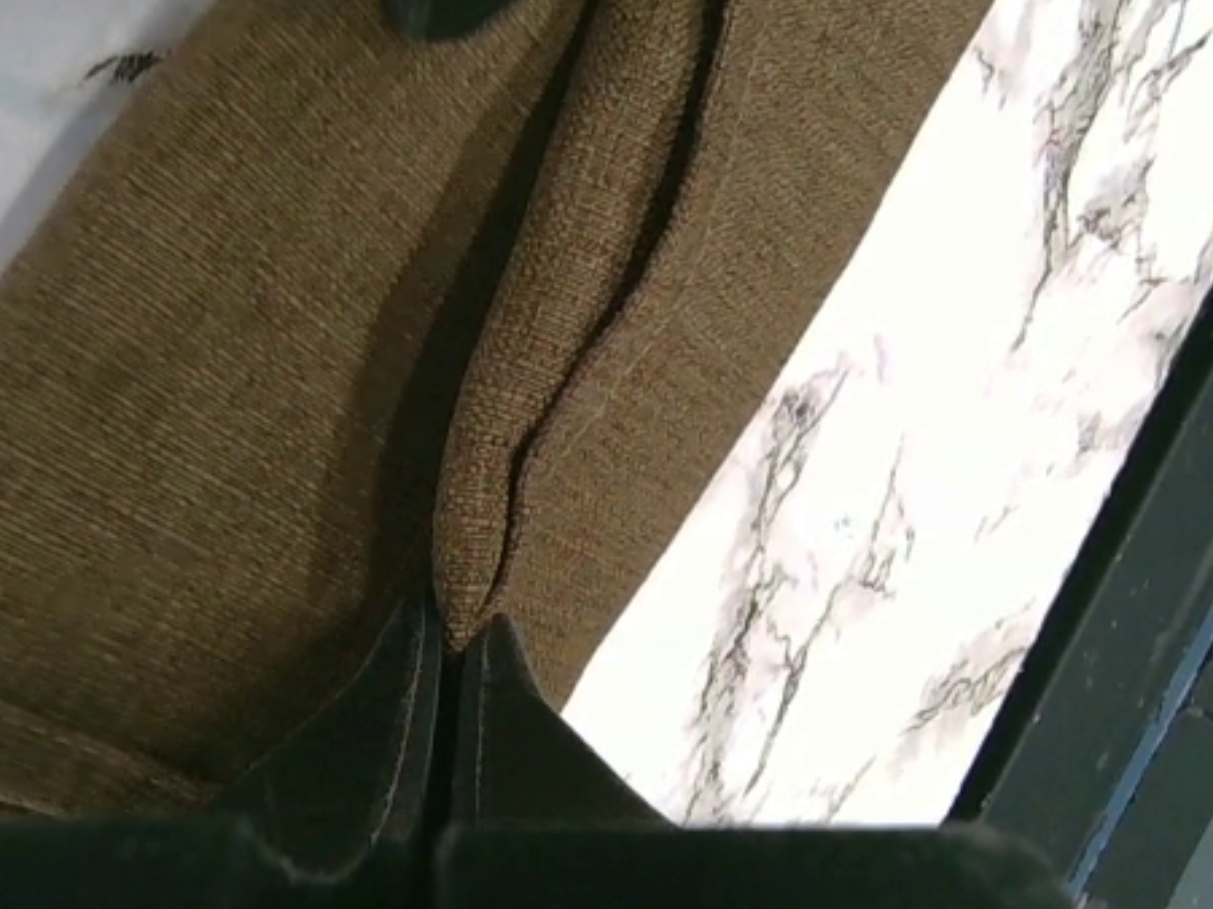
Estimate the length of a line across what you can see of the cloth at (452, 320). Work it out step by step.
True span ≈ 9.4 cm
Opposite edges: (143, 95), (696, 497)
Span in the image = √((696 - 143)² + (497 - 95)²) = 684 px
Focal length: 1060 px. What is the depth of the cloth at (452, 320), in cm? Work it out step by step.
Depth = focal length × true span / span in the image = 1060 × 9.4 / 684 = 14.6 cm
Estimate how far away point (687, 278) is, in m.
0.144
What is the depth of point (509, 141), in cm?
14.1
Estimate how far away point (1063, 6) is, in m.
0.207
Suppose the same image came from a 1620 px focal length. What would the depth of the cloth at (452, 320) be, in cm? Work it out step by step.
Depth = focal length × true span / span in the image = 1620 × 9.4 / 684 = 22.3 cm
